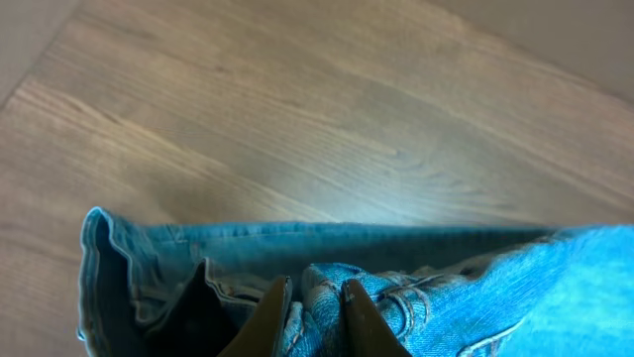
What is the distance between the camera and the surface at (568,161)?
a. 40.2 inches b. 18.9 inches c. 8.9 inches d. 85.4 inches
b

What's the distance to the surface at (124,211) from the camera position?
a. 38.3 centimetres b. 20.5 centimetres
a

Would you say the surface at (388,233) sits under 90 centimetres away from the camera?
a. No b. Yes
b

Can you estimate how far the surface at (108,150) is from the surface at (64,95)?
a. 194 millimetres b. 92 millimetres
b

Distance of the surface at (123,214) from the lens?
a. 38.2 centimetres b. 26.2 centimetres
a

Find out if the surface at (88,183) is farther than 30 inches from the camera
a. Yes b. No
b

